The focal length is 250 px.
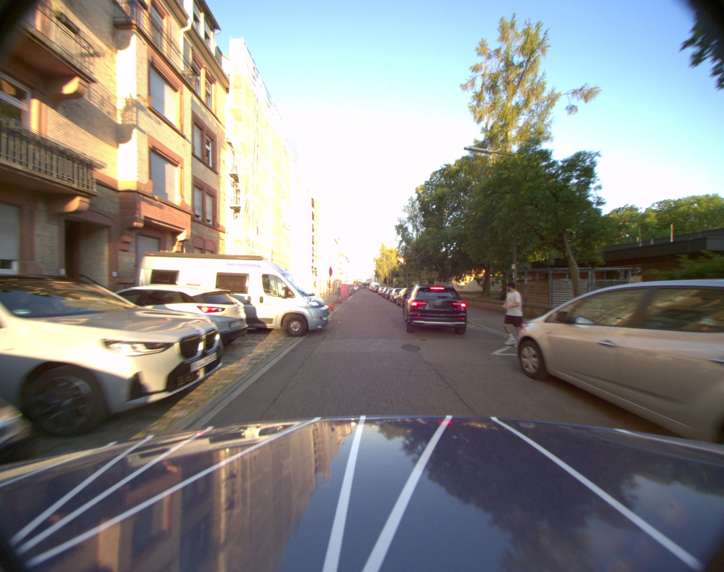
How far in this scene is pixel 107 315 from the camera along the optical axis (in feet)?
13.1

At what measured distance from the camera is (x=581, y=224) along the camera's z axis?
36.2 feet

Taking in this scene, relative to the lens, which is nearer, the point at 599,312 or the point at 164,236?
the point at 599,312

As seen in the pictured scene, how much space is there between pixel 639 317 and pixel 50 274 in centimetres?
1271

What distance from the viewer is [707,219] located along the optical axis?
4046cm

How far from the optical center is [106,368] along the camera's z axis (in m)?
2.60

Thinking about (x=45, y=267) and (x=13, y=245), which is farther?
(x=45, y=267)

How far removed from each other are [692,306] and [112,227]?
13.9 meters

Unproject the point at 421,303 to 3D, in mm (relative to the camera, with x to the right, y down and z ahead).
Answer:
(1720, 427, 7504)

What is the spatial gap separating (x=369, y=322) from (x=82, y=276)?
10.7 meters

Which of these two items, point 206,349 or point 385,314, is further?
point 385,314

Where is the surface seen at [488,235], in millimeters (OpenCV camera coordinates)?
(6408, -2743, 12985)

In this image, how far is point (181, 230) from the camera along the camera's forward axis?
37.9 feet

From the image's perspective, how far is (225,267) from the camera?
309 inches

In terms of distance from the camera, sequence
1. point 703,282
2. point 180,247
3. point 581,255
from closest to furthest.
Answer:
point 703,282
point 180,247
point 581,255

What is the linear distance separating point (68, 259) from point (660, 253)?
92.1 feet

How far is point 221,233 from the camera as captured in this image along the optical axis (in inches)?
624

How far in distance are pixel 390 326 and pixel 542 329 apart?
6.57 m

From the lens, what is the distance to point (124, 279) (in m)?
9.49

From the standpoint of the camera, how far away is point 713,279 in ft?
18.7

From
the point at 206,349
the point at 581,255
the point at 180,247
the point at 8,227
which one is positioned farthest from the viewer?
the point at 581,255

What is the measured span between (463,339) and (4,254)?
12566 mm

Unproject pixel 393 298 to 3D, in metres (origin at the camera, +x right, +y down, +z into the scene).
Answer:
(2.91, 0.90, 24.26)
